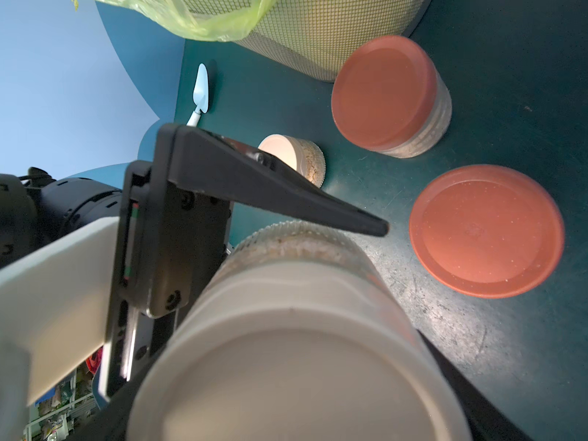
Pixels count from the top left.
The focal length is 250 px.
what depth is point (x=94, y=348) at 9.7 centimetres
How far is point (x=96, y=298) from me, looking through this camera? 9.3 centimetres
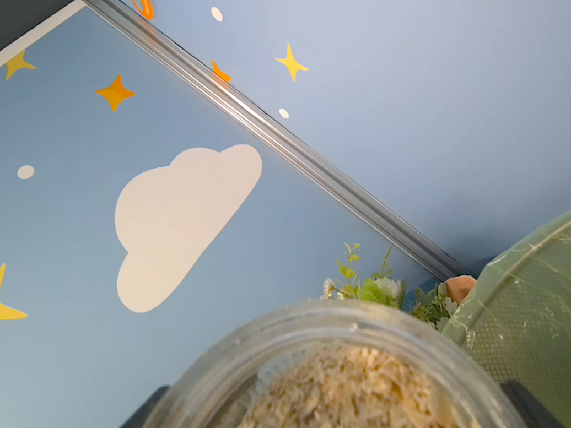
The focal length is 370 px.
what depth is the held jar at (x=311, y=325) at 8.4 centimetres
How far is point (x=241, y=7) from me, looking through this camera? 52.5 centimetres
